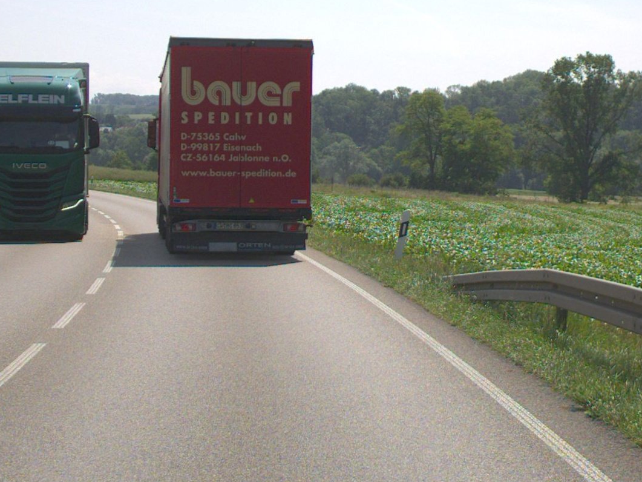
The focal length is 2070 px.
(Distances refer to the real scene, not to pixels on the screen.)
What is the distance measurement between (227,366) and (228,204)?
1976cm

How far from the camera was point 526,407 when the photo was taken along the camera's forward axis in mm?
13591

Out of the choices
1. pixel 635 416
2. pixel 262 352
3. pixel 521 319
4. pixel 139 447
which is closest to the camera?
pixel 139 447

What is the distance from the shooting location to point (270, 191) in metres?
36.0

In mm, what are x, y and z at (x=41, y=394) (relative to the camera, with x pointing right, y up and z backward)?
(-1918, -1047, -14264)

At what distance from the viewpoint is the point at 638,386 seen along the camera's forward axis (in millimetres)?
13278

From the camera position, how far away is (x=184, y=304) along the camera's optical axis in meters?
24.2

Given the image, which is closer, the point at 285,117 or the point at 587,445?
the point at 587,445

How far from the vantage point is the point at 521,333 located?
1854 centimetres

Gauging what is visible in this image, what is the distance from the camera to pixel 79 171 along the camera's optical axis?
155ft

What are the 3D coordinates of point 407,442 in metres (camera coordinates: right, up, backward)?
(0.48, -1.12, -11.62)

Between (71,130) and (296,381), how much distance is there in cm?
3445

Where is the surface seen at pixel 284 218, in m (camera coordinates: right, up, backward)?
(-0.65, 0.39, -36.16)

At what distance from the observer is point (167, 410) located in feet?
43.6

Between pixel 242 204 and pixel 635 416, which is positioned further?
pixel 242 204

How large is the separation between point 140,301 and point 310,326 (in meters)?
4.42

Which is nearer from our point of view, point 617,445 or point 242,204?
point 617,445

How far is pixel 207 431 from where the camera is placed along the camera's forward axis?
1223 cm

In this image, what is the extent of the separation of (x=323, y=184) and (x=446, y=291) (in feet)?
37.8

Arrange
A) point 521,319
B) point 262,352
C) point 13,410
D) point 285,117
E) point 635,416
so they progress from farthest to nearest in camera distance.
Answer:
1. point 285,117
2. point 521,319
3. point 262,352
4. point 13,410
5. point 635,416

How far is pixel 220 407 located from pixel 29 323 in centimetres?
771

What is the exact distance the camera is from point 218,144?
35918mm

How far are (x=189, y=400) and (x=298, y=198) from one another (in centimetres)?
2227
